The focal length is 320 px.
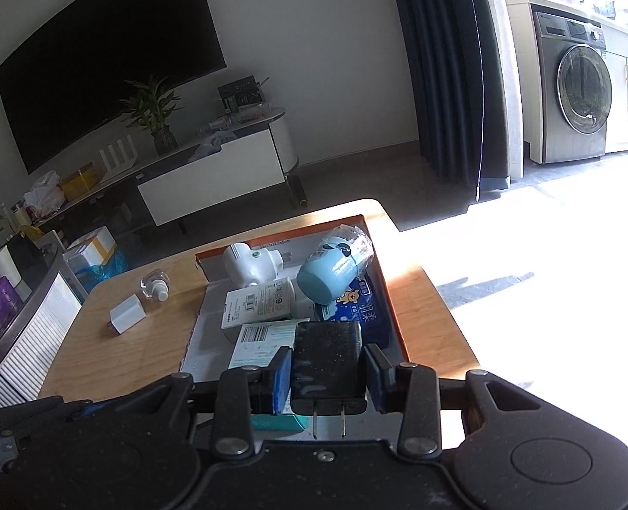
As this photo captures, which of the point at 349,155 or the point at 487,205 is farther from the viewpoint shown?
the point at 349,155

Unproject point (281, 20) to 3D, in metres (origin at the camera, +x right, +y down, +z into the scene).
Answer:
(-0.164, -1.125, 1.238)

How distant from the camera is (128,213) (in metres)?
1.552

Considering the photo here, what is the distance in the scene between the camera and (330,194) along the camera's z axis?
1494mm

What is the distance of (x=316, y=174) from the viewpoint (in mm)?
1712

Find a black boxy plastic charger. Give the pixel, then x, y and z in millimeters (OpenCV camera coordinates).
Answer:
[327,361], at (5, 42, 121)

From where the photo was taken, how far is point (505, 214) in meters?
1.056

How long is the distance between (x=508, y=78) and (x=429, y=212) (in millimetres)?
645

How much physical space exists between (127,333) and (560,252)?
3.788ft

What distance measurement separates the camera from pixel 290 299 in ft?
1.063

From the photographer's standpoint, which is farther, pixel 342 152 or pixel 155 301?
pixel 342 152

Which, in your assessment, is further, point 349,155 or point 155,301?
point 349,155

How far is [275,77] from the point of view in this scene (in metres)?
1.403

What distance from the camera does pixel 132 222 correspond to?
1542mm

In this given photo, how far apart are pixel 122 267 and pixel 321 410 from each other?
154.0 centimetres

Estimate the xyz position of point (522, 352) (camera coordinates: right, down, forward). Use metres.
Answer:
(0.485, 0.220, 0.612)

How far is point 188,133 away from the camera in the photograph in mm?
1494

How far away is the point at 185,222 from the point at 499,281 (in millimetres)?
1523
